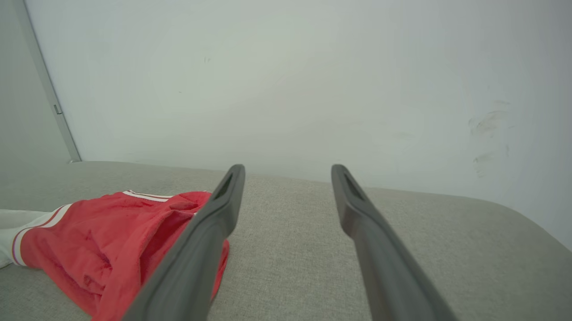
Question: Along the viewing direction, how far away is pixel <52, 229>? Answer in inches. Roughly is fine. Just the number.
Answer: 11

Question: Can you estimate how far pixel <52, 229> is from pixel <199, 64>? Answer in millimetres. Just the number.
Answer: 497

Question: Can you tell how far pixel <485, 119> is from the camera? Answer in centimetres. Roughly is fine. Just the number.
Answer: 52

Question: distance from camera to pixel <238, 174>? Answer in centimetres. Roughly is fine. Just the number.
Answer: 10

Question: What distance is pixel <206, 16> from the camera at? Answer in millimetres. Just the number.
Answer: 560

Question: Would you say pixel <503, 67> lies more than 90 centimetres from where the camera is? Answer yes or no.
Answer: no

